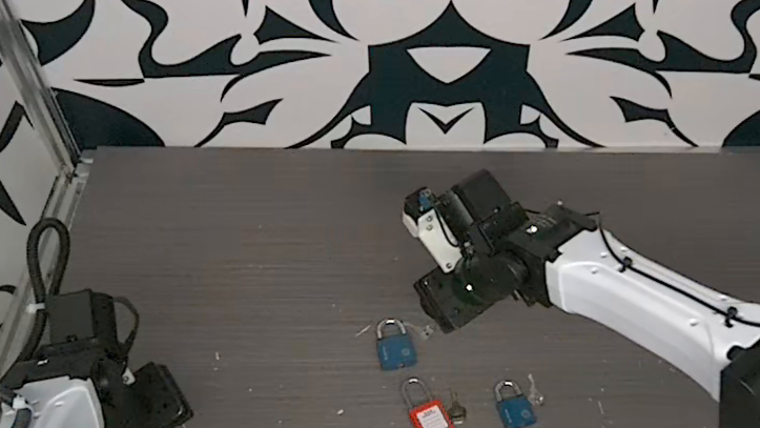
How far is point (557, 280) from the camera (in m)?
0.66
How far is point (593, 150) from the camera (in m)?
1.29
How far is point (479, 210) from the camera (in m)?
0.74
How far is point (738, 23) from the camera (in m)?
1.13
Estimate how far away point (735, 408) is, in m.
0.53
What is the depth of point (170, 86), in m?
1.20
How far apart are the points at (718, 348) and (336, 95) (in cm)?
79.5
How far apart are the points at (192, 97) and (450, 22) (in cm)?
40.8
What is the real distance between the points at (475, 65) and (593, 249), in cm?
57.9
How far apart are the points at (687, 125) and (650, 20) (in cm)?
21.0
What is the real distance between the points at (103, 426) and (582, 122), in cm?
86.8
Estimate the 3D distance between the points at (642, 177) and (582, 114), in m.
0.14
